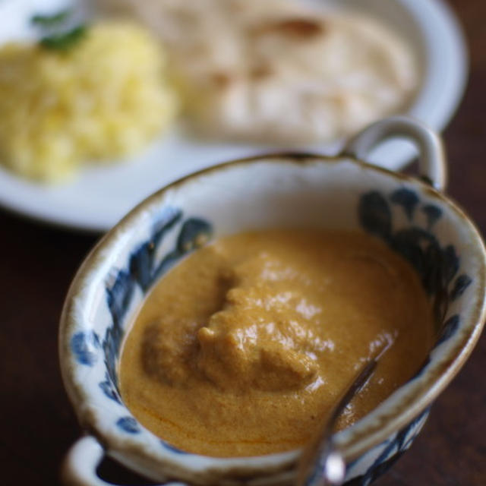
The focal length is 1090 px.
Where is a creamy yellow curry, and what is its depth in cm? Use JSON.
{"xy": [272, 339], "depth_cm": 33.7}
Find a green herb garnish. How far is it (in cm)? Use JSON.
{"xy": [64, 39], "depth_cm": 57.3}
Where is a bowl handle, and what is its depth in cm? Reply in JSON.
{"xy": [411, 132], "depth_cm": 38.2}
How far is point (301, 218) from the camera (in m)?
0.39
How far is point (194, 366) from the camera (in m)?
0.33
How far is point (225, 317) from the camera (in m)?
0.34
